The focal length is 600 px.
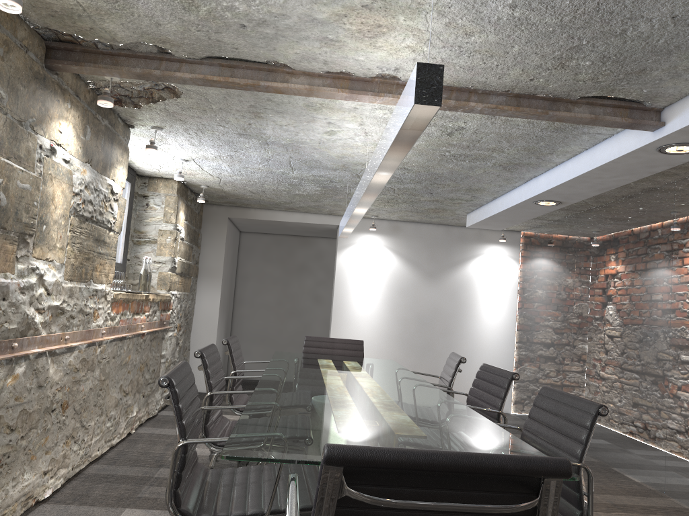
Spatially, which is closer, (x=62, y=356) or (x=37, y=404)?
(x=37, y=404)

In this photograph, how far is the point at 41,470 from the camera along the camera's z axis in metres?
2.90

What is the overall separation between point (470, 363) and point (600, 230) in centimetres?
242

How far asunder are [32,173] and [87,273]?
89 centimetres

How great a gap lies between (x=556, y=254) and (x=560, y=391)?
407 cm

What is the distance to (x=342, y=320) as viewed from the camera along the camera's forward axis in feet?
22.7

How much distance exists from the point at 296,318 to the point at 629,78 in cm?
621

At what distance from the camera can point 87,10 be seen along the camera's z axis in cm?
230

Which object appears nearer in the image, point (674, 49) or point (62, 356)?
point (674, 49)

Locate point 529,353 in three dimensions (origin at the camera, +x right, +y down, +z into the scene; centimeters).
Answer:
(204, 105, 655)

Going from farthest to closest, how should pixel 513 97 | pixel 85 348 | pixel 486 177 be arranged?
pixel 486 177
pixel 85 348
pixel 513 97

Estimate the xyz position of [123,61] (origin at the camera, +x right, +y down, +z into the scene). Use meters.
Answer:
(-1.00, -0.89, 2.70)

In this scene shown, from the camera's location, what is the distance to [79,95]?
119 inches

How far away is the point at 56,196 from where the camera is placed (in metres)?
2.86

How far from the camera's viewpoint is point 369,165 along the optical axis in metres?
2.64

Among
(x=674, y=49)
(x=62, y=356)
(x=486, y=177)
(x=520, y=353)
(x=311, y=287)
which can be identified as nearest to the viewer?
(x=674, y=49)

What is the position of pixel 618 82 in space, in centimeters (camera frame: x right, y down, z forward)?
(119, -76, 258)

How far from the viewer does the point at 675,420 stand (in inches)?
156

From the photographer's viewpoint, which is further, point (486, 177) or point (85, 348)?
point (486, 177)

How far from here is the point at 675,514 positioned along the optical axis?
3584 mm

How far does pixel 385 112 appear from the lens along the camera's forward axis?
3214 mm

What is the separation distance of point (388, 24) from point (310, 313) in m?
6.27

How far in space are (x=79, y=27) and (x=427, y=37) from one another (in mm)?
1424
